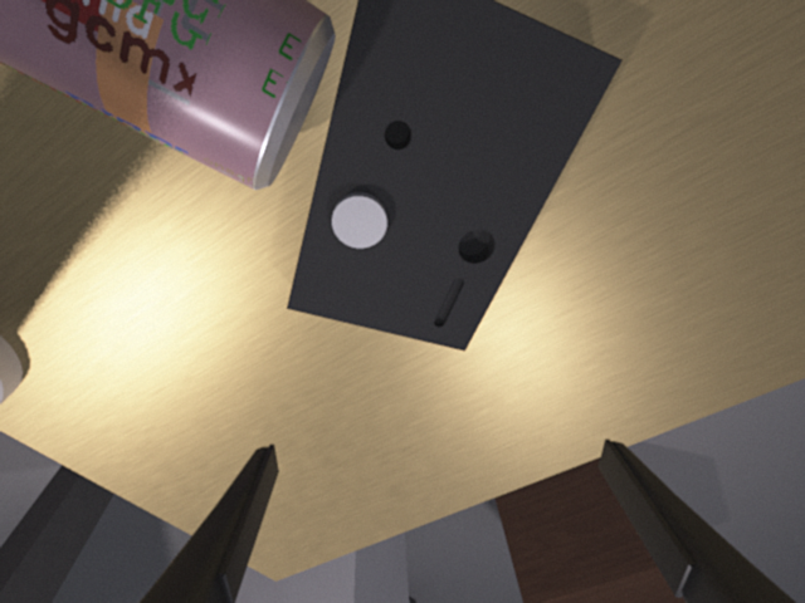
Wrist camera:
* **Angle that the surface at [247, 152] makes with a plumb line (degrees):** 67
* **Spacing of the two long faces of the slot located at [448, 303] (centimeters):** 0.7
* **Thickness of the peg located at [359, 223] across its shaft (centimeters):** 2.7
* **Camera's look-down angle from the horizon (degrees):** 57
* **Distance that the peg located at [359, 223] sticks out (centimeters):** 0.6
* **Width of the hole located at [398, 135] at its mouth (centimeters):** 1.3
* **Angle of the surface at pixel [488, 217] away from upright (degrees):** 90
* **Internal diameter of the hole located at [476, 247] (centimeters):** 2.1
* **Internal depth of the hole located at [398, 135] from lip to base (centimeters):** 1.6
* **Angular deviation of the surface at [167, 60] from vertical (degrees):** 90
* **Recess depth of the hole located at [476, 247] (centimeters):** 1.1
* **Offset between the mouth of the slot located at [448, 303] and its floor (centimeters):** 0.4
